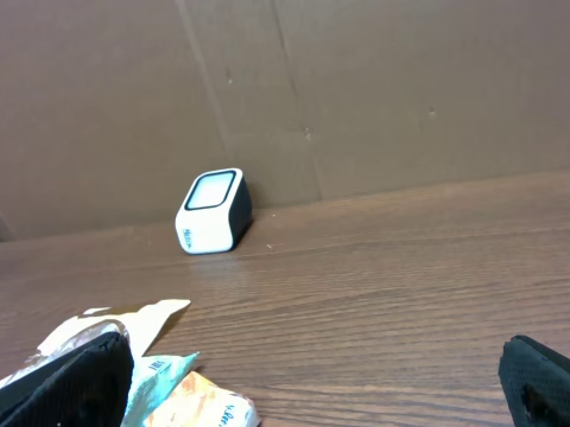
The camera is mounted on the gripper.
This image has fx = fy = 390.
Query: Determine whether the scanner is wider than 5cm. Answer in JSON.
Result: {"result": true}
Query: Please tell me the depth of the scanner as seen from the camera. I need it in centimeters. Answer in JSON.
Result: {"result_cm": 56.1}
